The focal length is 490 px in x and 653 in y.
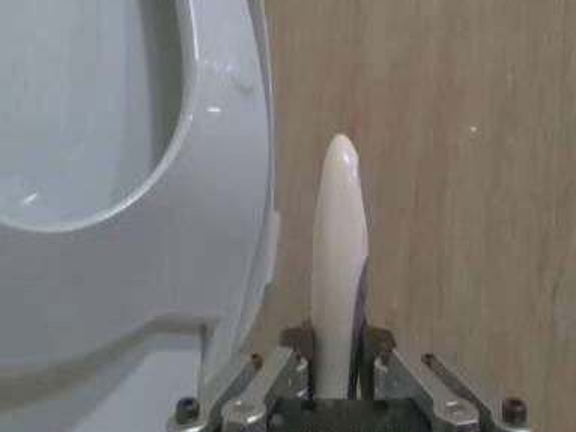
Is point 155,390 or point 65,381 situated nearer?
point 65,381

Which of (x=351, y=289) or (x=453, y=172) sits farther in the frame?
(x=453, y=172)

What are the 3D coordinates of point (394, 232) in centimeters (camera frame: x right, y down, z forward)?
(15.3, 1.6, 69.5)

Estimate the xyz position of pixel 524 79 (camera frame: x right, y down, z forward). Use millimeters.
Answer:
(306, -134, 609)

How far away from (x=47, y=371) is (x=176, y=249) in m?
0.10

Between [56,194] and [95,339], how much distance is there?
0.285 ft

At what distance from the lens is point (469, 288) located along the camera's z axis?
2.033ft

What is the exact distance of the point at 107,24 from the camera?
403 mm

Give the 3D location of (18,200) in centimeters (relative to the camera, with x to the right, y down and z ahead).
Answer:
(-18.2, -0.8, 34.2)

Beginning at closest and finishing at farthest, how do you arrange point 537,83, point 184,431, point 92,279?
1. point 184,431
2. point 92,279
3. point 537,83

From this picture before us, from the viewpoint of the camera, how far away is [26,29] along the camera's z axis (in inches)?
13.96

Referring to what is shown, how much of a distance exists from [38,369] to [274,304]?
51.5 cm

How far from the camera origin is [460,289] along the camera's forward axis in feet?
2.06

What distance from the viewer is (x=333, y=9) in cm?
81.5

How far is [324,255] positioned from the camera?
194 millimetres

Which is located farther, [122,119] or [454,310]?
[454,310]

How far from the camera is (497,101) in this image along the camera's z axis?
0.63 metres

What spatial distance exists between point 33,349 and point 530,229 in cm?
53.1

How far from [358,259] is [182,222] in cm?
20.2

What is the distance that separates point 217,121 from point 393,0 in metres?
0.47

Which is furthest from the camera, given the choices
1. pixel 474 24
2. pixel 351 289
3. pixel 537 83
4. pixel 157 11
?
pixel 474 24

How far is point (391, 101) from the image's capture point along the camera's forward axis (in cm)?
72.5

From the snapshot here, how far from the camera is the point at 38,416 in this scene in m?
0.33
